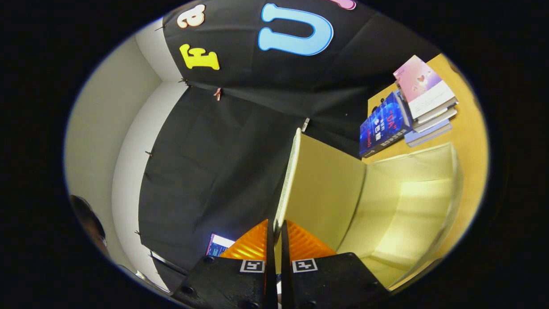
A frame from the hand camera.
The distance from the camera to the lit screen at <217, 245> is 27 in.
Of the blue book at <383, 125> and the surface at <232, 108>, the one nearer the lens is the blue book at <383, 125>.
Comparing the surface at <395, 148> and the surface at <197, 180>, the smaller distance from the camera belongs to the surface at <395, 148>.
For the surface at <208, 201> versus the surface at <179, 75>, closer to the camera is the surface at <208, 201>.
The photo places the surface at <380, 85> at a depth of 20 in.
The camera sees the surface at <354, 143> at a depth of 36 in.
